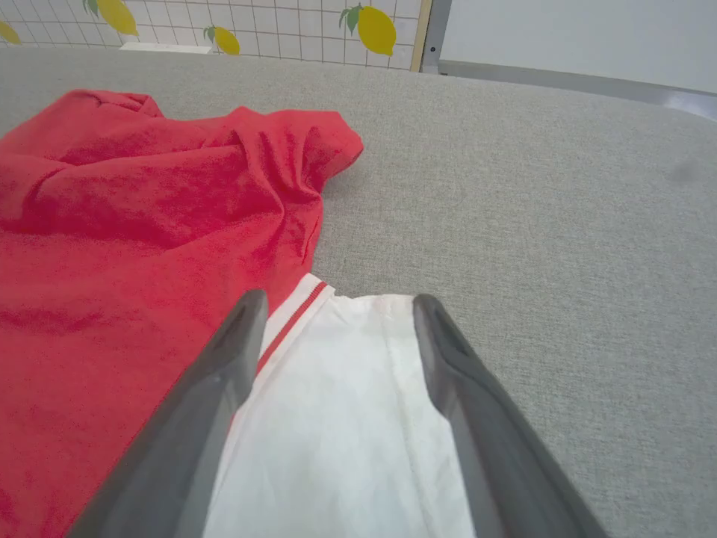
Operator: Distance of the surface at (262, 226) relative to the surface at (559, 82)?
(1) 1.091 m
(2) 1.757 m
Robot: 1
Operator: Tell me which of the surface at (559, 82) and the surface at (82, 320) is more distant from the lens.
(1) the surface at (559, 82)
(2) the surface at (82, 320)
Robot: 1
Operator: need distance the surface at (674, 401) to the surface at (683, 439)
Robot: 0.017 m
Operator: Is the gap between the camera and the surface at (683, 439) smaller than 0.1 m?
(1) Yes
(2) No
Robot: 2
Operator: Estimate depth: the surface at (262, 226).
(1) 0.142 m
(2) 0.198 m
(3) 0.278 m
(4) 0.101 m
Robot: 2
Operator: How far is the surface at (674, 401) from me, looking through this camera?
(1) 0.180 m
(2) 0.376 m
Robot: 1
